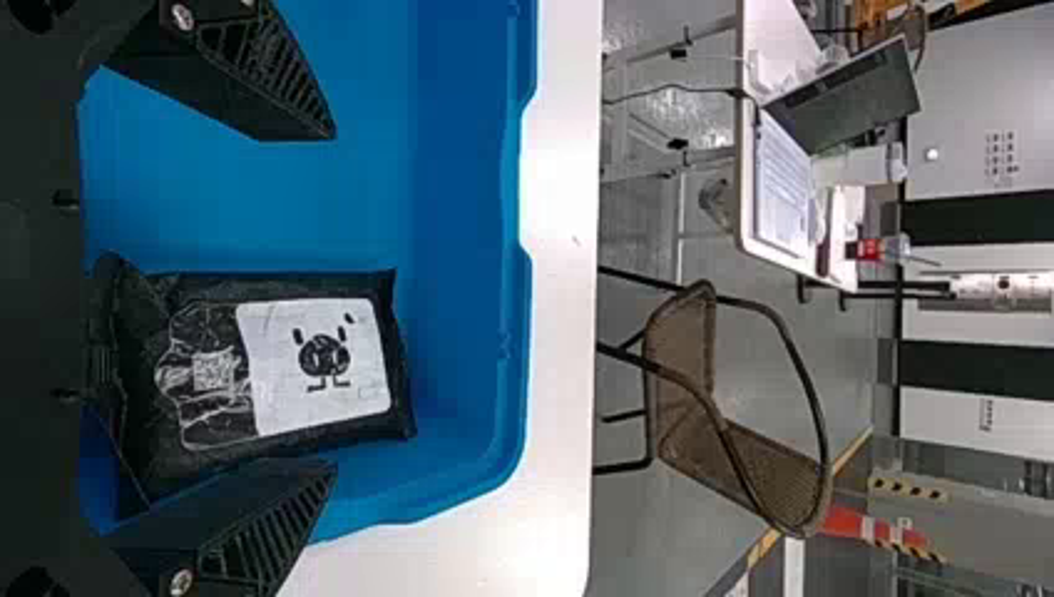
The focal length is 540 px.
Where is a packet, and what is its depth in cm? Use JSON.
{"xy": [267, 374], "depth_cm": 21.8}
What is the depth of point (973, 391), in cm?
681.5
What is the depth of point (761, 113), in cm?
98.7
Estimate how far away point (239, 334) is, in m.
0.21
